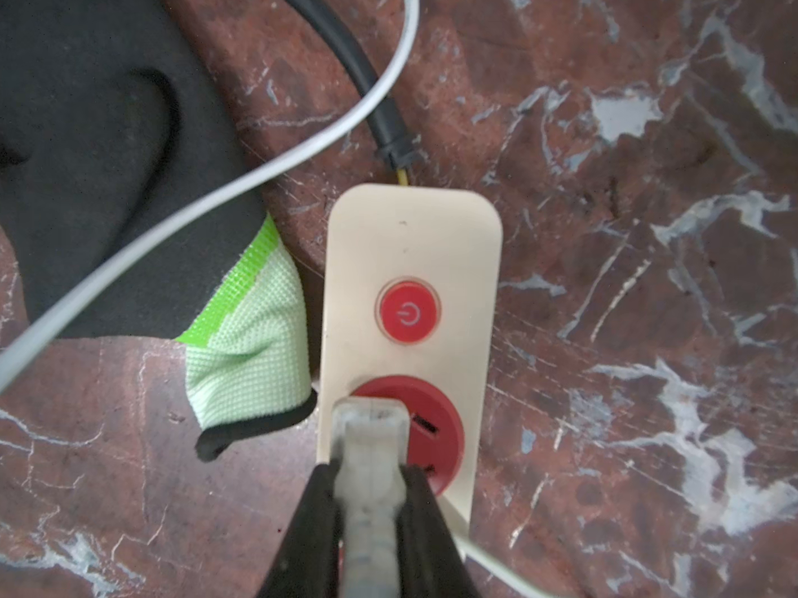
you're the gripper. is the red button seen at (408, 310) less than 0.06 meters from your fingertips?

yes

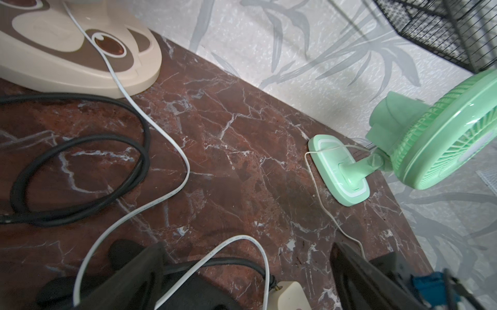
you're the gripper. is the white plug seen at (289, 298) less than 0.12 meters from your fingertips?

no

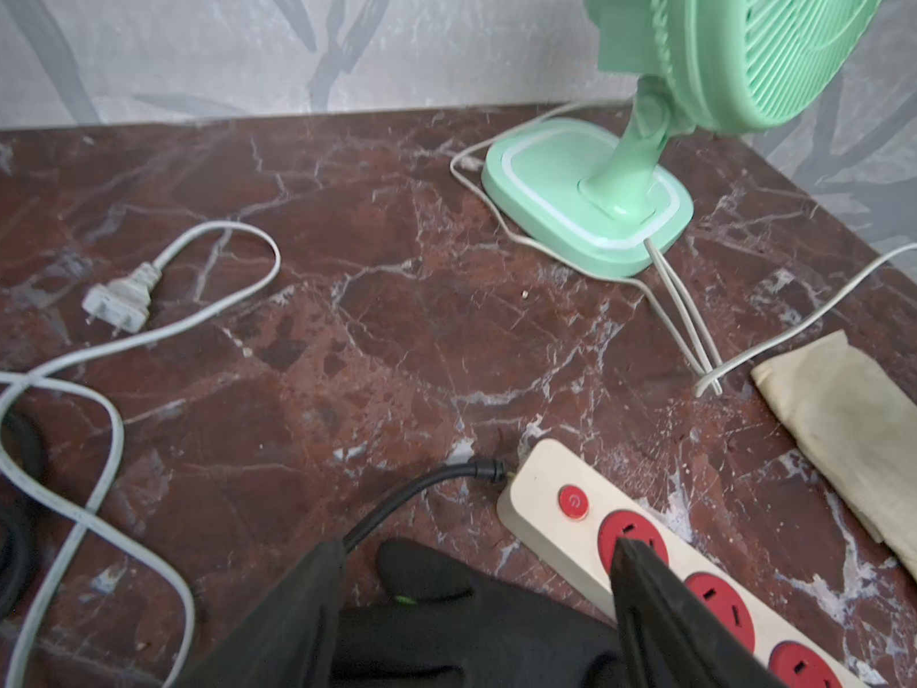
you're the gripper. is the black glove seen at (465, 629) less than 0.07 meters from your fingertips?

no

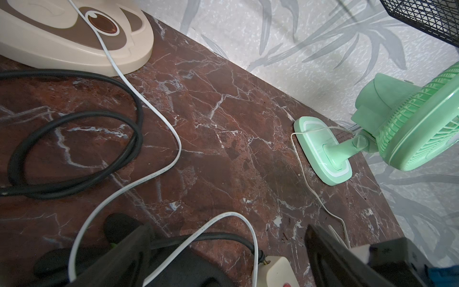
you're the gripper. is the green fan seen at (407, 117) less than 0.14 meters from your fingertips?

no

